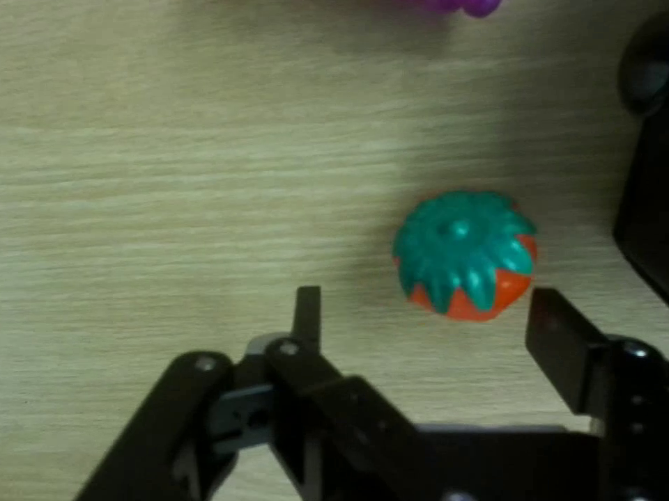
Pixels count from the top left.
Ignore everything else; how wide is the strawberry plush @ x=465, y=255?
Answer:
Something like 4.7 centimetres.
